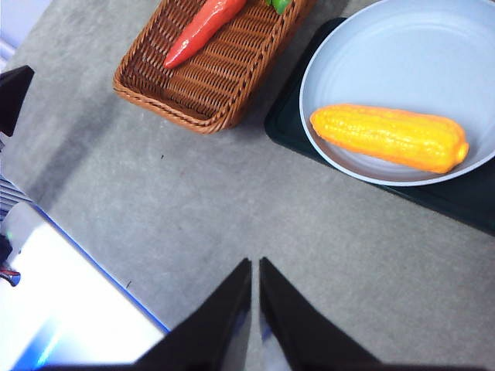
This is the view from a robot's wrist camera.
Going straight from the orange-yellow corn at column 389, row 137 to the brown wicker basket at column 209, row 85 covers 23.9 centimeters.
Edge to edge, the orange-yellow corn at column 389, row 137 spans 4.4 centimeters.
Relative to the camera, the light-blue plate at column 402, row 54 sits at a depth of 35.3 centimeters.
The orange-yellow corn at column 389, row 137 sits 29.0 centimeters from the camera.
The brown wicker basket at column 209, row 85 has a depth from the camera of 43.7 centimeters.
